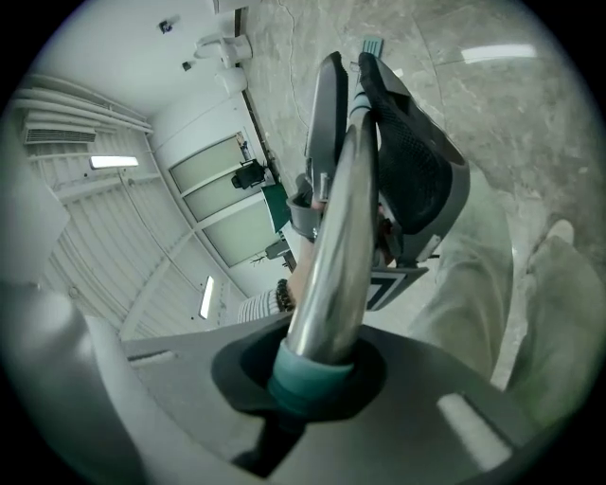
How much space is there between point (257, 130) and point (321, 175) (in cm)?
404.1

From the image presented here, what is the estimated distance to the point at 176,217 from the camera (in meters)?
2.920

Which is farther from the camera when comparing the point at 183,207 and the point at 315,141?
the point at 183,207

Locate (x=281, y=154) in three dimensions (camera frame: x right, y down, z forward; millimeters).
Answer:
(-416, -1594, 2394)

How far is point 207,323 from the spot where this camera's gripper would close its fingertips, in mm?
3660

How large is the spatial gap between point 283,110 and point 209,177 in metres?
2.841

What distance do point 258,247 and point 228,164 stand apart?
8.443 feet

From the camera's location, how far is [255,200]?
3799 millimetres

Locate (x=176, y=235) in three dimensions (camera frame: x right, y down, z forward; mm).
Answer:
(-3068, -138, 2769)

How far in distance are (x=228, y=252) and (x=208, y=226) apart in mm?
995

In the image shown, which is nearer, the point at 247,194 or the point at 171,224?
the point at 171,224

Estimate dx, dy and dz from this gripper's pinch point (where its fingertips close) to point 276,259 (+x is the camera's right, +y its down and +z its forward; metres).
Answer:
(-0.866, 0.522, 4.395)

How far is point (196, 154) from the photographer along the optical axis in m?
2.813

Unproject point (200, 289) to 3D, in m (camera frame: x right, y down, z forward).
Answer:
(-2.440, 1.134, 2.836)

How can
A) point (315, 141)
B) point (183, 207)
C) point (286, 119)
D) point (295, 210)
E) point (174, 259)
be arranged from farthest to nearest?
point (183, 207) > point (174, 259) > point (286, 119) > point (295, 210) > point (315, 141)

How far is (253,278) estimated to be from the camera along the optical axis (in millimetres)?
4545

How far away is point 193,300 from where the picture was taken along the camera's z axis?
246.7cm

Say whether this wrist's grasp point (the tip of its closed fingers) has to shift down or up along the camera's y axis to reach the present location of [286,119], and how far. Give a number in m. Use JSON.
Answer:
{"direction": "up", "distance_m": 1.604}

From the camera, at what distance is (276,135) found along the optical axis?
6.961ft

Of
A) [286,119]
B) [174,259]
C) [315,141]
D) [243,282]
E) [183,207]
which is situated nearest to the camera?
[315,141]

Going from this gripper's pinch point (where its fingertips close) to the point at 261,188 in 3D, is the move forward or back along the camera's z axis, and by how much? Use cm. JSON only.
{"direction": "forward", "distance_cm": 329.7}

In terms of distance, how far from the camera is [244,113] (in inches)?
106.14

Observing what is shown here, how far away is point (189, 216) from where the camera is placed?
3.335 meters

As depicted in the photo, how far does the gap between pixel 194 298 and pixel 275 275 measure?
2.559 m

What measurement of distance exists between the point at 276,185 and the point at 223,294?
3.401m

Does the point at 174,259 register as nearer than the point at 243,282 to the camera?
Yes

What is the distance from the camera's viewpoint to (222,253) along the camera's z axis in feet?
13.484
